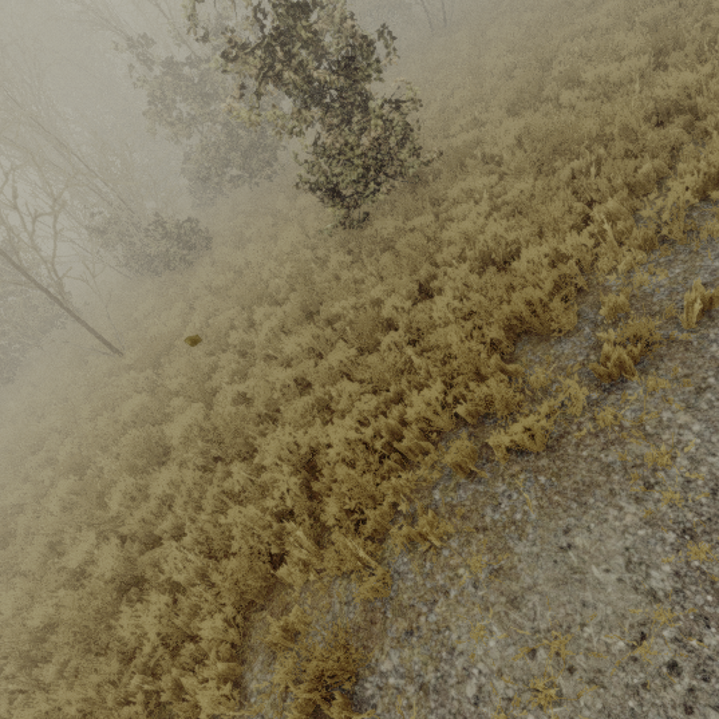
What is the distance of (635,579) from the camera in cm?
292

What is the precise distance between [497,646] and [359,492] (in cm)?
184

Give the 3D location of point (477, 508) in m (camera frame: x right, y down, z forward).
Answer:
(1.09, 1.38, 3.89)

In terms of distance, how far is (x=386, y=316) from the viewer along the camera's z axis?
21.1 feet

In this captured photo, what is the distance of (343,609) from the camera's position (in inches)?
153

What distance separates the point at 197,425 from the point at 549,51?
11.6 m

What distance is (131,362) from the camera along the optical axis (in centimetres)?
1136

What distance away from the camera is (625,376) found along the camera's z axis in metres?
3.98

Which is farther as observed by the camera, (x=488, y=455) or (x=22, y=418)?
(x=22, y=418)

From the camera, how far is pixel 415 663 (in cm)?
327

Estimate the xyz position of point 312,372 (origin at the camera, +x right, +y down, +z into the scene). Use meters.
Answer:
(-0.73, 0.22, 6.70)

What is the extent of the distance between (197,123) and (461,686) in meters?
17.3

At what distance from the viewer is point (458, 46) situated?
51.0 ft

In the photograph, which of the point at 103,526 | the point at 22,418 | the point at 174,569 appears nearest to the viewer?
the point at 174,569

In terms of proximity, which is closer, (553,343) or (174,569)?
(553,343)

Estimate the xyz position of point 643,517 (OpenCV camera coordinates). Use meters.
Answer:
(2.14, 1.20, 3.15)

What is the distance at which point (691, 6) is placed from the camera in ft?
27.2

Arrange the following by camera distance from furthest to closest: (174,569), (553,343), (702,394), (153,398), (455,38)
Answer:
(455,38) → (153,398) → (174,569) → (553,343) → (702,394)

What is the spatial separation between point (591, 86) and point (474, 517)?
29.0 feet

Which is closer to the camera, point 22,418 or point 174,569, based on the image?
point 174,569

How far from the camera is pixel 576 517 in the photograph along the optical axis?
339cm

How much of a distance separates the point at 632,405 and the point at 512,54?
12.0m

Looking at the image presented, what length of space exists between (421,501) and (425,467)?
0.39 meters
